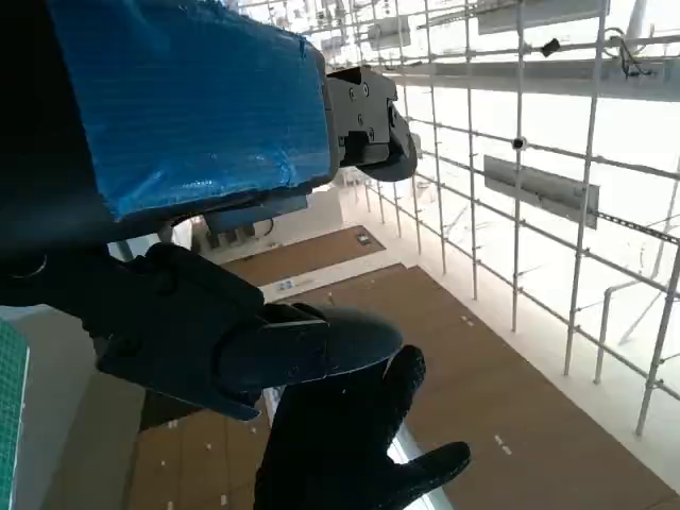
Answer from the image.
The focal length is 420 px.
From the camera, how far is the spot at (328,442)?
About 24.0 cm.
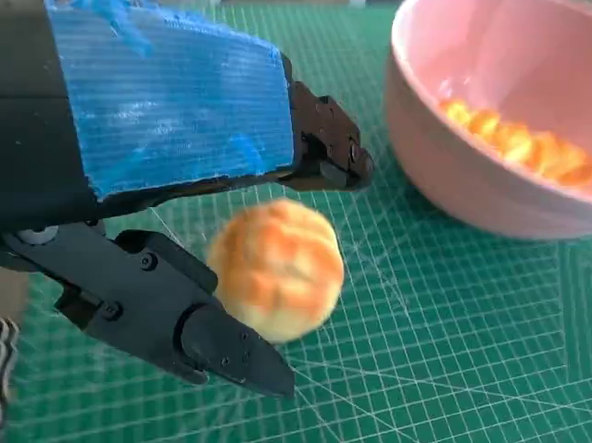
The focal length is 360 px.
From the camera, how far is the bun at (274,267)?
About 13.6 cm.
